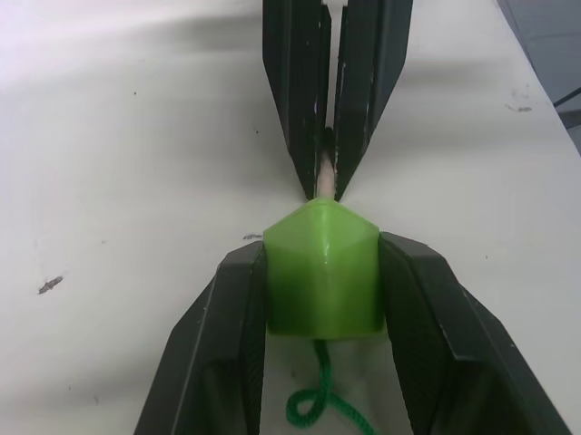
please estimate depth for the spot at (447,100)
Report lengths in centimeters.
Roughly 11.9 cm from the viewpoint.

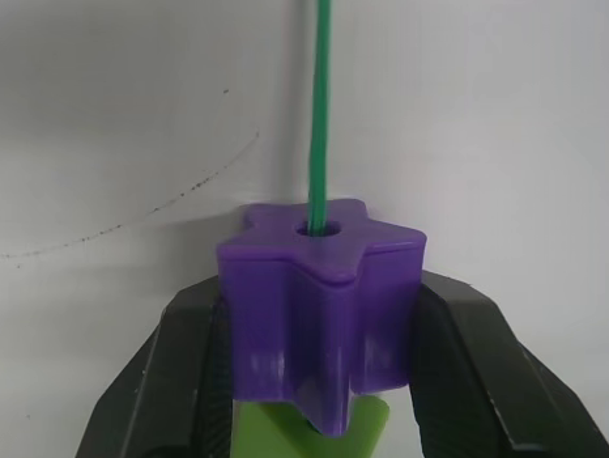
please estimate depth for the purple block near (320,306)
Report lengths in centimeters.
Roughly 7.5 cm from the viewpoint.

